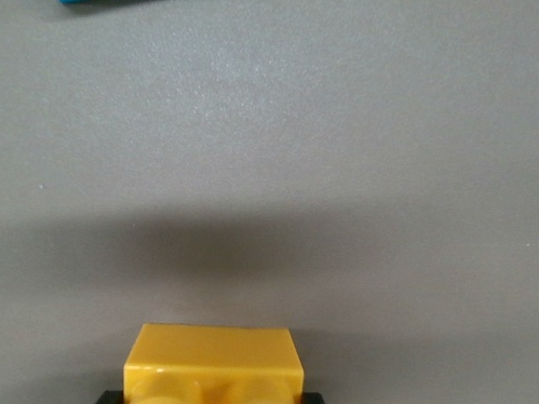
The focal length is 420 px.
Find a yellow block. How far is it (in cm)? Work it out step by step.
Location: (203, 385)
Edge pixels: (124, 396), (299, 400)
Size in the image = sqrt((299 - 124)**2 + (400 - 396)**2) = 175 px
Actual size ~ 6.1 cm
Distance from the camera = focal length * actual size / size in the image = 420 * 6.1 / 175 = 14.6 cm
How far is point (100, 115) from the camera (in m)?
0.154
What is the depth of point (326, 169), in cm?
16.3
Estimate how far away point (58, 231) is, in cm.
16.3
